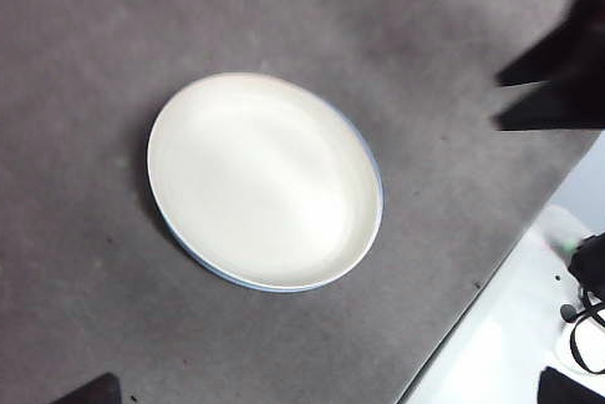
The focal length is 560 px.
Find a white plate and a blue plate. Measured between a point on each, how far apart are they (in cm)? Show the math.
White plate: pixel (263, 181), depth ~ 50.1 cm
Blue plate: pixel (203, 261), depth ~ 44.2 cm
Difference in the image plane ~ 8.0 cm
Depth difference = 50.1 - 44.2 = 5.9 cm
Distance = sqrt(difference in the image plane**2 + depth difference**2) = sqrt(8.0**2 + 5.9**2) = 9.9 cm
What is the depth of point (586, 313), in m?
0.560
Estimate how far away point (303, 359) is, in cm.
45.9
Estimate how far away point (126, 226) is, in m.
0.449
